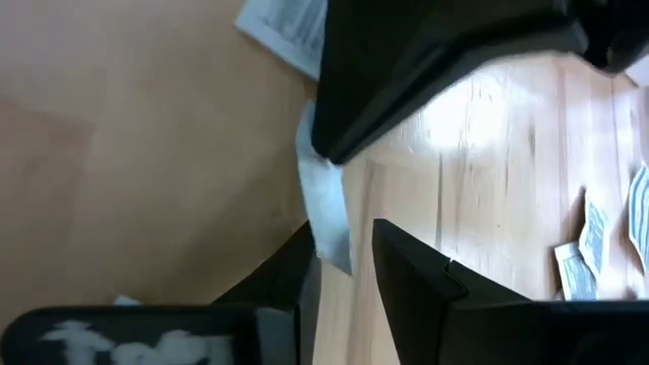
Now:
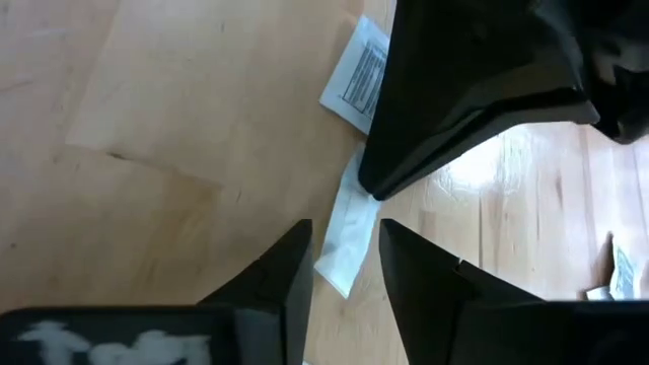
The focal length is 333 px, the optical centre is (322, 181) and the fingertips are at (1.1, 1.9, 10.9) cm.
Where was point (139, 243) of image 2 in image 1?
out of view
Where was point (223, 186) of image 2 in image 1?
[96, 127]
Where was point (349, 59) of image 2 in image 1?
out of view
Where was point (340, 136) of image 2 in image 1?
[267, 71]
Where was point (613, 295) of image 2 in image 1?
[581, 251]
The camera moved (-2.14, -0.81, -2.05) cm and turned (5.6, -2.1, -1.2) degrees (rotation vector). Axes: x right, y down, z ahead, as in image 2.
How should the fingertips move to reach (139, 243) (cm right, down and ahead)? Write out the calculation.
Match in image 1: out of view, so can't triangulate
Estimated depth ≈ 9.1 cm
Right of the camera = (x − centre x) × depth ÷ focal length = (139 − 322) × 9.1 ÷ 333 = -5.0 cm
Down from the camera = (y − centre y) × depth ÷ focal length = (243 − 181) × 9.1 ÷ 333 = 1.7 cm
From the fingertips = (right, down, depth) − fingertips = (-5.0, 1.7, 9.1) − (1.1, 1.9, 10.9) = (-6.1, -0.2, -1.8) cm
Between the fingers? no
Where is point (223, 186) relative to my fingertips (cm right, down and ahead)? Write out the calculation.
Match in image 1: (96, 127)
Lens distortion: small
Corrected for the turn = (96, 127) rotated by (-5.6, 2.1, 1.2) degrees = (117, 156)
Parallax in x = 117 − 223 = -106 px
Pixels from centre = 117 − 322 = -205 px
Depth = (focal length × move right − pixels from centre × move ahead) ÷ parallax = (333 × (-2.14) − (-205) × (-2.05)) ÷ (-106) = (-712.62 − 420.25) ÷ (-106) = -1132.87 ÷ (-106) = 10.7 cm
Right of the camera = (x − centre x) × depth ÷ focal length = (223 − 322) × 10.7 ÷ 333 = -3.2 cm
Down from the camera = (y − centre y) × depth ÷ focal length = (186 − 181) × 10.7 ÷ 333 = 0.2 cm
From the fingertips = (right, down, depth) − fingertips = (-3.2, 0.2, 10.7) − (1.1, 1.9, 10.9) = (-4.3, -1.7, -0.2) cm
Between the fingers? maybe
